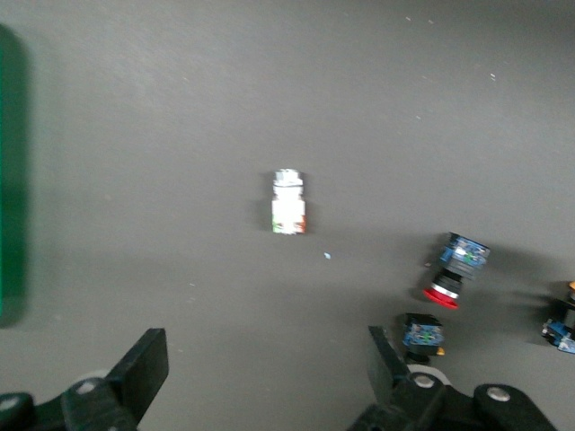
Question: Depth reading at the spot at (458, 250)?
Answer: 0.365 meters

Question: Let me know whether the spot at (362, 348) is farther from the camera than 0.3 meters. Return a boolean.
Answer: true

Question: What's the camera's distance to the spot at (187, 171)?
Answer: 0.371 meters

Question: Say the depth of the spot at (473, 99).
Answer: 0.360 meters

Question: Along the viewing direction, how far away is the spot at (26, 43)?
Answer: 0.341 meters

